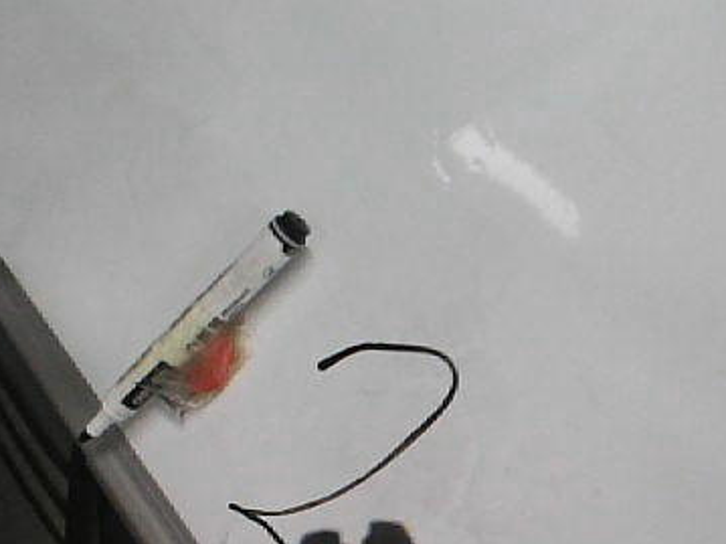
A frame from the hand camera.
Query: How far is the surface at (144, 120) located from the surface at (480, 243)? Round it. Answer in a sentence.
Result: In the real scene, the surface at (144, 120) and the surface at (480, 243) are separated by 19 centimetres, point to point.
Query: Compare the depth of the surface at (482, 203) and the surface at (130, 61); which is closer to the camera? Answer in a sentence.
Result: Comparing how far the surface at (482, 203) and the surface at (130, 61) are from the camera, the nearer is the surface at (482, 203).
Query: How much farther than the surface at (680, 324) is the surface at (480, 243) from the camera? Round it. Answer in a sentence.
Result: Along the depth axis, the surface at (480, 243) lies beyond the surface at (680, 324) by 5 centimetres.
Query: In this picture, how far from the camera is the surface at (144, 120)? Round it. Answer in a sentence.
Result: The camera sees the surface at (144, 120) at a depth of 47 centimetres.
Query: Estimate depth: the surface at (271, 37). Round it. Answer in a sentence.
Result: From the viewpoint of this photo, the surface at (271, 37) is 43 centimetres away.
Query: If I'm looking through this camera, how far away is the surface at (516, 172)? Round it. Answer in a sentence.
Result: The estimated depth of the surface at (516, 172) from the camera is 35 centimetres.
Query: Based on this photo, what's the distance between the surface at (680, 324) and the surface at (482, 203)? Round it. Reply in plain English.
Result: Straight-line distance, the surface at (680, 324) to the surface at (482, 203): 9 centimetres.
